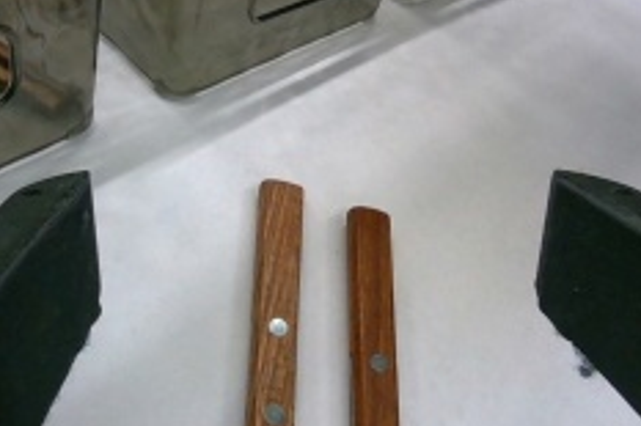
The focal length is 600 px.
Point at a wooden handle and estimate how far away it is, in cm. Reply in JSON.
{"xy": [372, 259], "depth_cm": 20.8}
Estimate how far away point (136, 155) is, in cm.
22.7
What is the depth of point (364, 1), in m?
0.311
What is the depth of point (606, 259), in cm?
8.3
